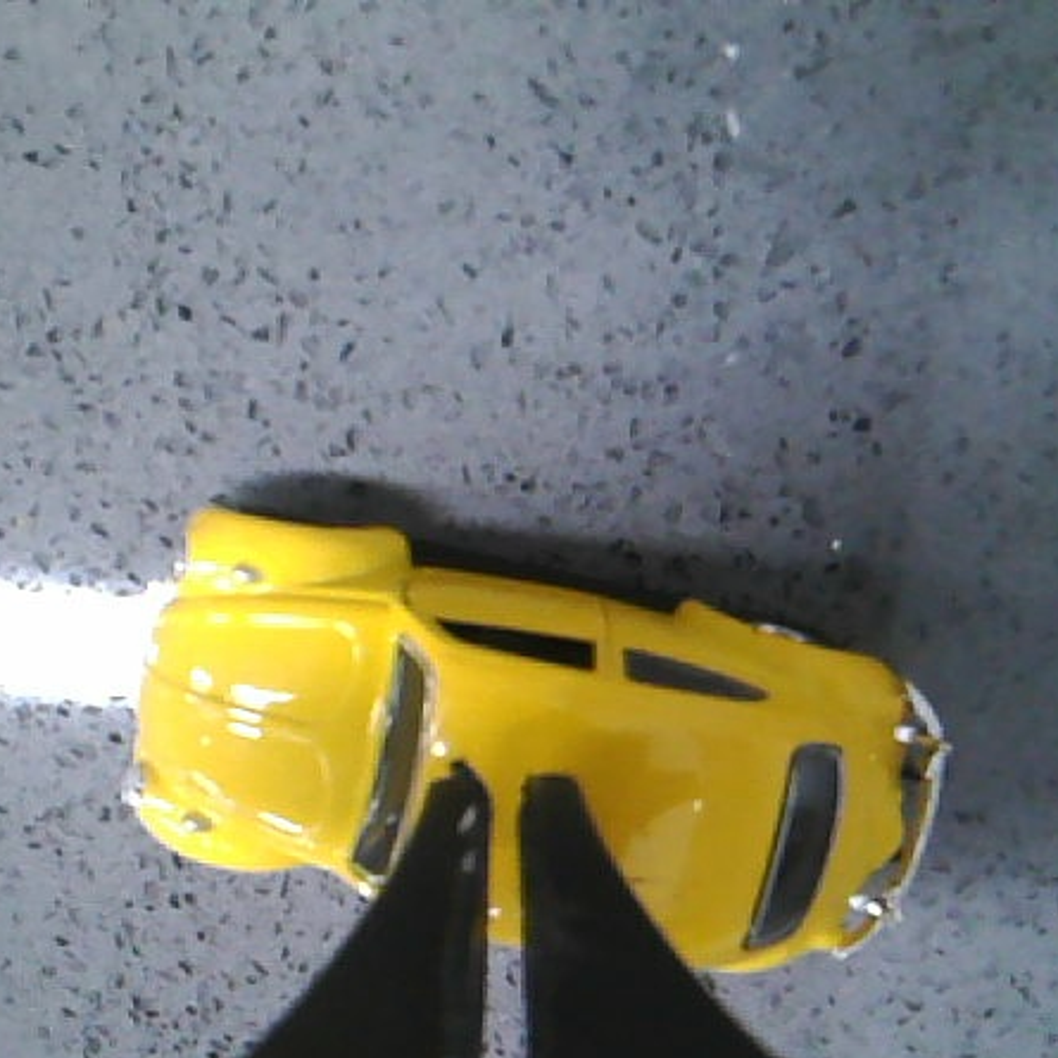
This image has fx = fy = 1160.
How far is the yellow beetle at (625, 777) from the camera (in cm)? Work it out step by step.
Real size ≈ 10.4 cm
Opposite edges: (149, 664), (922, 848)
Size in pixels = sqrt((922 - 149)^2 + (848 - 664)^2) = 795 px
Depth = focal length * real size / size in pixels = 1160 * 10.4 / 795 = 15.2 cm
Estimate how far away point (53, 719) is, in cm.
17.1
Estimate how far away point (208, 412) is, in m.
0.165
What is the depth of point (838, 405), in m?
0.165
